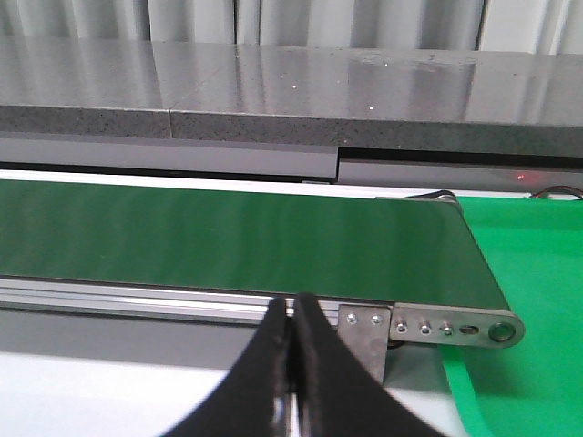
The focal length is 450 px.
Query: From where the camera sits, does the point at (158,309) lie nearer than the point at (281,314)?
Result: No.
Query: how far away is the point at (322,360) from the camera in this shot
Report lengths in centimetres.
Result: Roughly 8.2 centimeters.
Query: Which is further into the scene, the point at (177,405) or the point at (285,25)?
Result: The point at (285,25).
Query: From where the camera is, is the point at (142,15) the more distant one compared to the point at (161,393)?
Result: Yes.
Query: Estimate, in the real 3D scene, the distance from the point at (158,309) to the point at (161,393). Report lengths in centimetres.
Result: Roughly 5.9 centimeters.
